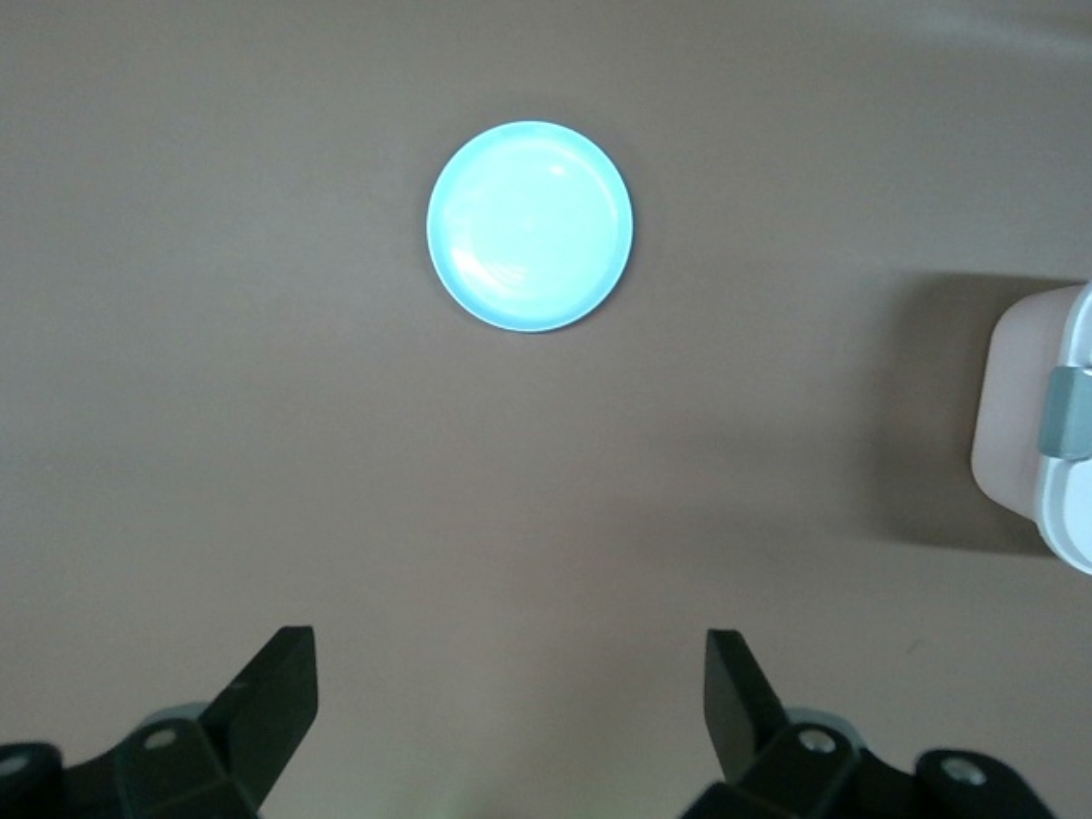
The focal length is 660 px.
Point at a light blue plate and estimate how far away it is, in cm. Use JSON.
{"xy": [529, 209], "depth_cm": 60.1}
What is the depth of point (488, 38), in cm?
59.1
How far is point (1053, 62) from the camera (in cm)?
57.4
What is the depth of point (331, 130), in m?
0.607
